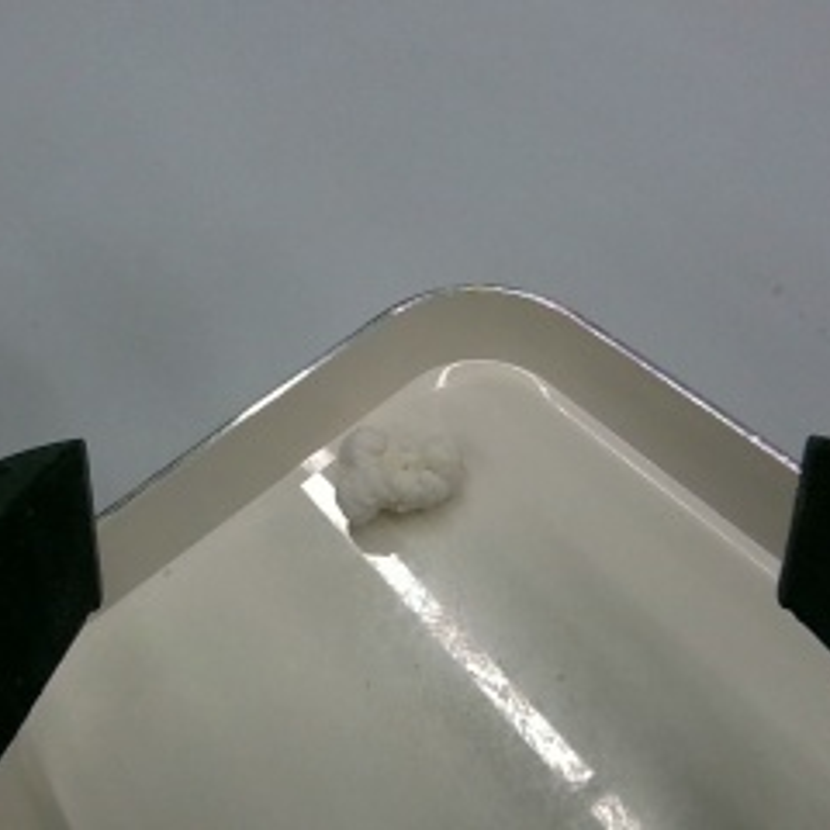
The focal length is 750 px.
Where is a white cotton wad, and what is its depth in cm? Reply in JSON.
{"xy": [399, 475], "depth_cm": 14.8}
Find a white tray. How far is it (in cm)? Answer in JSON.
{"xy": [520, 662], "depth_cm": 13.6}
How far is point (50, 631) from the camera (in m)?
0.079
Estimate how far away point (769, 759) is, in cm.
12.1
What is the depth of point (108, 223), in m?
0.233
